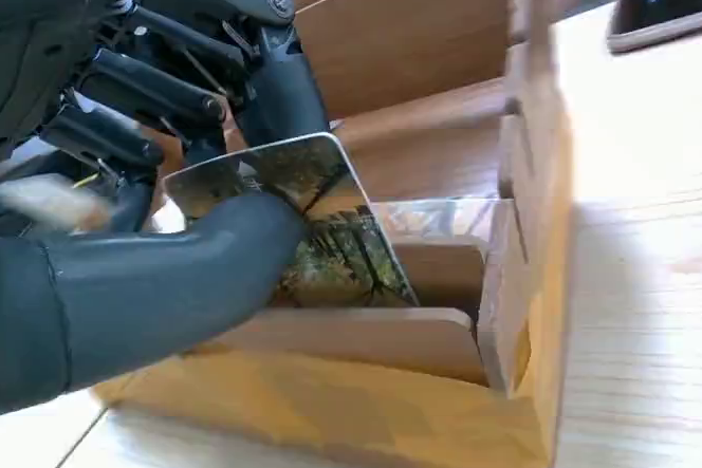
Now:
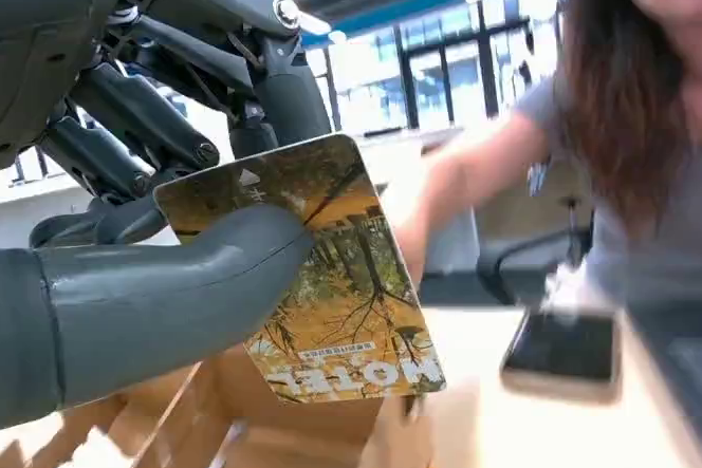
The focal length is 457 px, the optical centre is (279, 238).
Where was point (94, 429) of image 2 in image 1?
hidden
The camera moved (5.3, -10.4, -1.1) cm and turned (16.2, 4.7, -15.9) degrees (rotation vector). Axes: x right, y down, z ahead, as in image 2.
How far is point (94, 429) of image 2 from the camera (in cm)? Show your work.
In image 1: hidden, so can't triangulate
Depth by eye: about 29.6 cm
